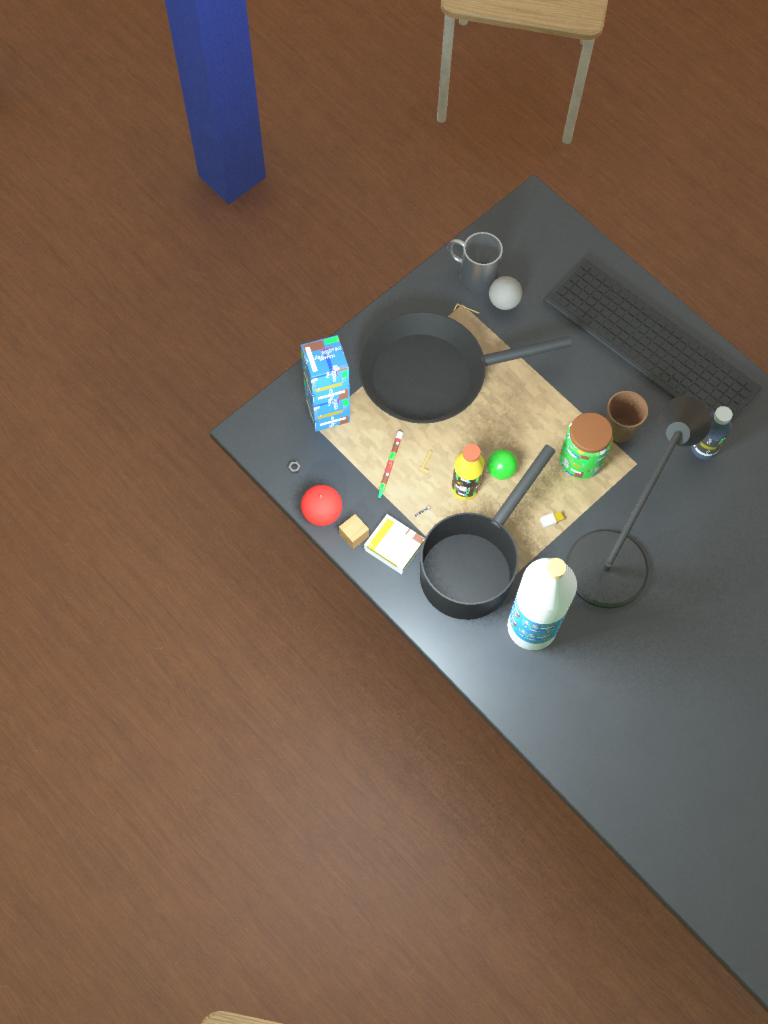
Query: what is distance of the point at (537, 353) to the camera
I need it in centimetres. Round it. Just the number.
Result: 244
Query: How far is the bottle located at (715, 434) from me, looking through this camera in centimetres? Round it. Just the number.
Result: 233
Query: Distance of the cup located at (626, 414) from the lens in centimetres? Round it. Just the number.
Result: 243
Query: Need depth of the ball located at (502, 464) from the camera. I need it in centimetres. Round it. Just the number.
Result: 235
